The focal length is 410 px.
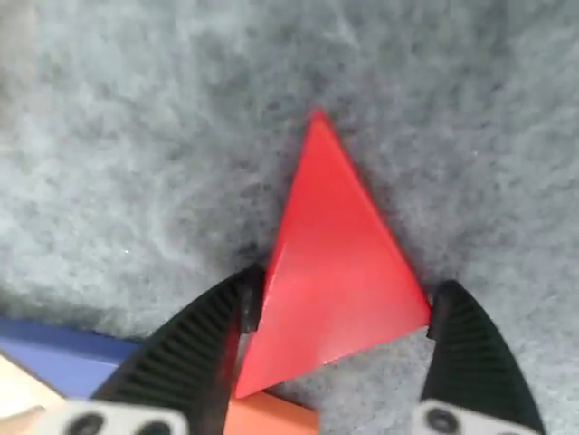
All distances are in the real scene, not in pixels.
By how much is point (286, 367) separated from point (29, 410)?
10.5 centimetres

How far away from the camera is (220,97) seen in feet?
0.284

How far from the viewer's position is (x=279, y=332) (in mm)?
114

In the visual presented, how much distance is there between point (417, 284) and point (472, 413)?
3.8 centimetres

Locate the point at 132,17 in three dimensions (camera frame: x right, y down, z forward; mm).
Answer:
(-29, -37, 79)

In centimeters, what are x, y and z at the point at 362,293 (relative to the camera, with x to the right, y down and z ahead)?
(2.0, 2.1, 10.6)

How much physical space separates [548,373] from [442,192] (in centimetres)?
7.9

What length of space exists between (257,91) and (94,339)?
9.5 centimetres

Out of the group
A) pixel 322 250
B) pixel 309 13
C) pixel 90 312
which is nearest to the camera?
pixel 309 13

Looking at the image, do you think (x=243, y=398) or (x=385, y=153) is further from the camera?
(x=243, y=398)

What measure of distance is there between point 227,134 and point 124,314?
71 mm

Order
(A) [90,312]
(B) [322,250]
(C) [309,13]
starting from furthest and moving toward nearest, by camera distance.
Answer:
1. (A) [90,312]
2. (B) [322,250]
3. (C) [309,13]

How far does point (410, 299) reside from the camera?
106mm

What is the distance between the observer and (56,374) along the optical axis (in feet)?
0.428

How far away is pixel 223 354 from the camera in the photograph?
9.2cm

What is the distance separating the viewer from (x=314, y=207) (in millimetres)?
94

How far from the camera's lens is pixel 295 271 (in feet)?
0.339

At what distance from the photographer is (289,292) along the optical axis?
10.7 cm

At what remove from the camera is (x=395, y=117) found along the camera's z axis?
0.286 ft

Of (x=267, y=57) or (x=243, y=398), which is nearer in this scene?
(x=267, y=57)

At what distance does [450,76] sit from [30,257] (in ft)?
0.389

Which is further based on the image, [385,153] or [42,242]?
[42,242]

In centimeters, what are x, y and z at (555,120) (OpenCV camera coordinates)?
(5.6, -1.9, 8.6)
